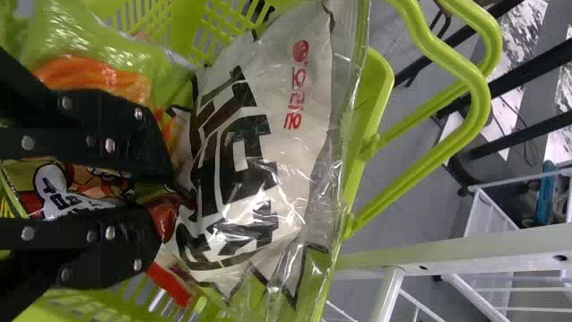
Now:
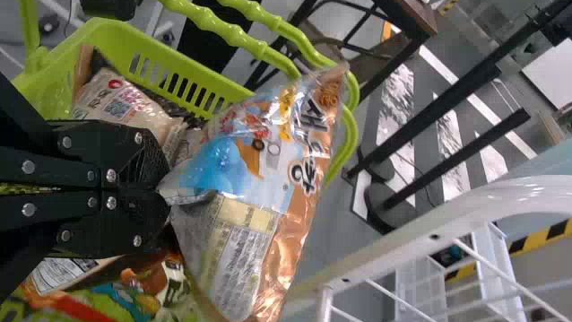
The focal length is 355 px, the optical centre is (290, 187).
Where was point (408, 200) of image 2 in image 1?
[500, 153]
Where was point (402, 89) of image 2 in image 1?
[528, 17]
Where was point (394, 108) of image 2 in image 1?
[511, 41]
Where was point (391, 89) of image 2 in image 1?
[514, 16]
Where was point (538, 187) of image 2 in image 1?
out of view
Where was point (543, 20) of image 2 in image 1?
out of view
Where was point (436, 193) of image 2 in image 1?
[536, 150]
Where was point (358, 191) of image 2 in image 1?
[445, 134]
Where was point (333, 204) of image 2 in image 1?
[414, 145]
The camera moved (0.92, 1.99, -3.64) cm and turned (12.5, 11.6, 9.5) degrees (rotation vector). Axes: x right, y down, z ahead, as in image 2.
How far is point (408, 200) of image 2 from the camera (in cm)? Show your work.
Same point in image 1: (500, 153)
Lens distortion: small
Without the rotation = (500, 153) rotated by (-12.5, -11.6, -9.5) degrees = (410, 205)
Disparity in y = 205 - 200 = 5 px, too small to triangulate
Depth by eye: about 231.7 cm
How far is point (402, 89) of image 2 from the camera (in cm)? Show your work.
Same point in image 1: (528, 17)
Lens distortion: small
Without the rotation = (528, 17) rotated by (-12.5, -11.6, -9.5) degrees = (402, 91)
Disparity in y = 91 - 89 = 2 px, too small to triangulate
Depth by eye: about 340.3 cm
